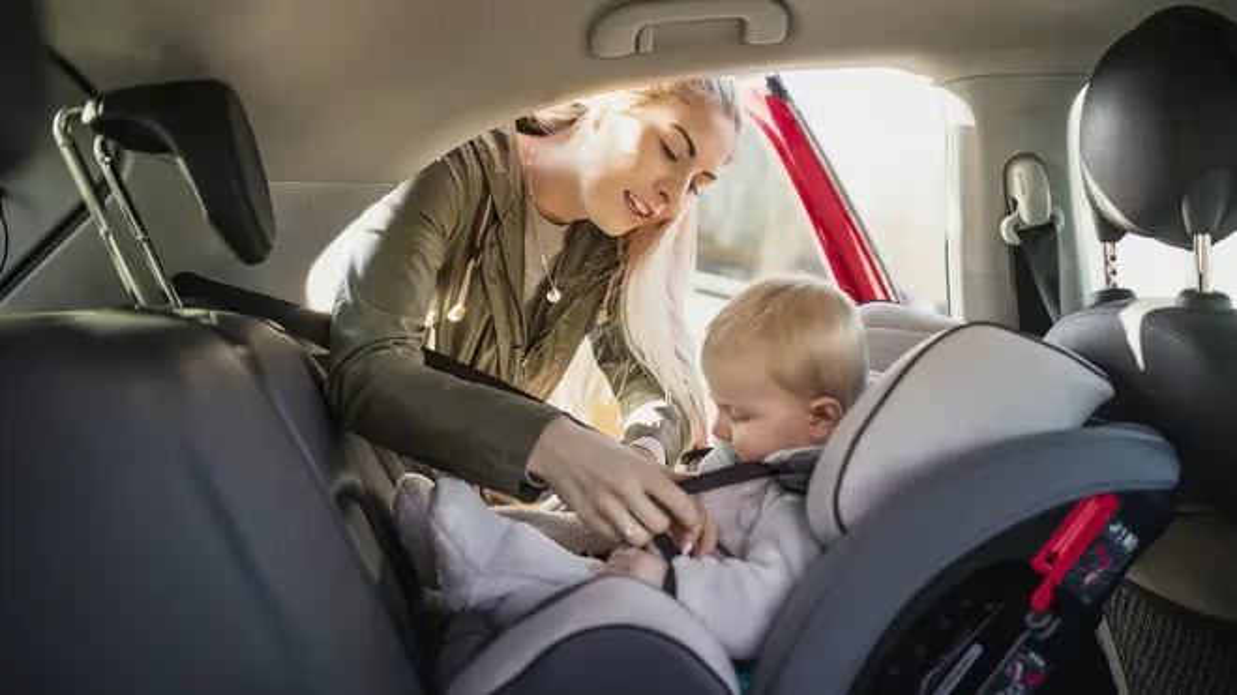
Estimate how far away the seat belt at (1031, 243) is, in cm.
176.4
